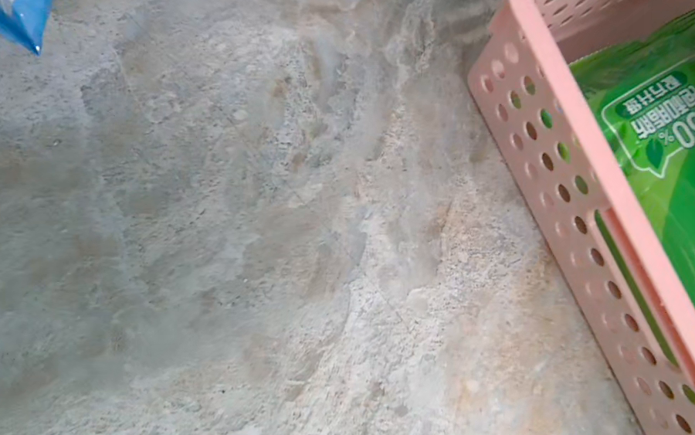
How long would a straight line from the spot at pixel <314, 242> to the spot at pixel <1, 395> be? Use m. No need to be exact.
Straight line: 0.12 m.
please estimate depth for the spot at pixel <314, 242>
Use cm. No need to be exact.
It's 24 cm away.
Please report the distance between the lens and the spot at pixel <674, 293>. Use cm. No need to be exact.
The camera is 17 cm from the spot at pixel <674, 293>.
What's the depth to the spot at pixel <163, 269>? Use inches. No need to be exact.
It's 9 in away.
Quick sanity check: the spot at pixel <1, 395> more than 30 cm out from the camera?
no
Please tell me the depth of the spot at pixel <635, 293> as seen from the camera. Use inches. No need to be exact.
It's 8 in away.
